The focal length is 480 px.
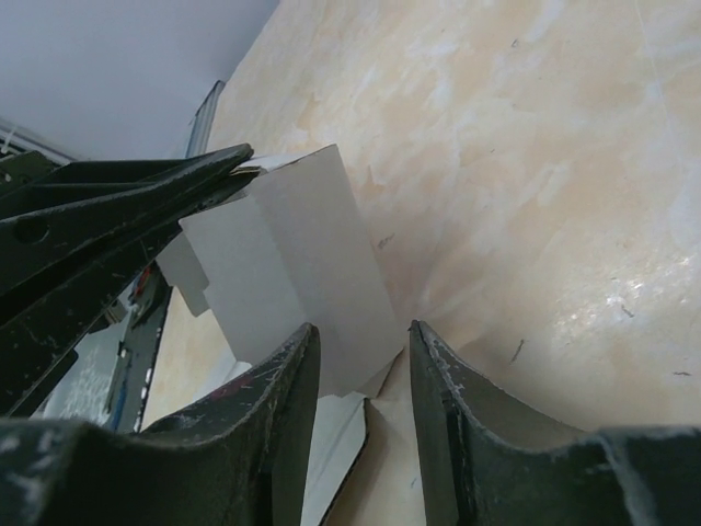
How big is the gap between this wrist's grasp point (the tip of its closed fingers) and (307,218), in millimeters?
40

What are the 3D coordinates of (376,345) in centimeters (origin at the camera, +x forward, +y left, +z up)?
(16.8, -0.9, -2.9)

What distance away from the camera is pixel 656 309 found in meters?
0.109

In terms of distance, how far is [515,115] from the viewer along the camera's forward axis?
0.572 feet

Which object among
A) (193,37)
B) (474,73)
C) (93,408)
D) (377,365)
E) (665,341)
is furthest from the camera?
(193,37)

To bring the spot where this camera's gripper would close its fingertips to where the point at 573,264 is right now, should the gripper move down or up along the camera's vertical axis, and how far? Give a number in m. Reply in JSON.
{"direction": "up", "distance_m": 0.021}

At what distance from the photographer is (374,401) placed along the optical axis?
17.9cm

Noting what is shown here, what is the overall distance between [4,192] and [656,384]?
214 mm

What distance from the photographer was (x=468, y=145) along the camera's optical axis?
0.191 metres

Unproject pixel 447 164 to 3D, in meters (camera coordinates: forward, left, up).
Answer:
(0.198, -0.041, 0.041)

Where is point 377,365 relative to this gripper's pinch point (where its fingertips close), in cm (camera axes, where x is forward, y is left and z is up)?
(2.0, -0.5, -1.5)

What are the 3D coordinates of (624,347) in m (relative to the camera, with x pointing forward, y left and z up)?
(0.111, -0.067, -0.021)

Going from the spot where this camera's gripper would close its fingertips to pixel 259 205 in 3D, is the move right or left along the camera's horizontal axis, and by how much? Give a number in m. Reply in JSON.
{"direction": "left", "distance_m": 0.032}

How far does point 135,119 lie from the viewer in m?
0.805

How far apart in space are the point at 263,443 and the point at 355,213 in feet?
0.324

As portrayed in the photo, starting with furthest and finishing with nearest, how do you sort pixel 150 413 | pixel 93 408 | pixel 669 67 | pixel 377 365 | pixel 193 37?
pixel 193 37, pixel 93 408, pixel 150 413, pixel 377 365, pixel 669 67

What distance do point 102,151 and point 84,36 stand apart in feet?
0.695

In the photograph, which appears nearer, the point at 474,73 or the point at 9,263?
the point at 9,263

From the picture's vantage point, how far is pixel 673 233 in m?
0.112

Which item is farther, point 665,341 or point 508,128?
point 508,128

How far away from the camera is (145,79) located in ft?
2.453

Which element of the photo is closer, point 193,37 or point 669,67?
point 669,67

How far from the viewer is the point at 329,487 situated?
0.588 ft

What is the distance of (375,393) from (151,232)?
100 millimetres

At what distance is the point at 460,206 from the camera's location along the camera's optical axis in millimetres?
181

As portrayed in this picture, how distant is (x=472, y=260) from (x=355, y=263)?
4.2 centimetres

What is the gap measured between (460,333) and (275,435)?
0.090 metres
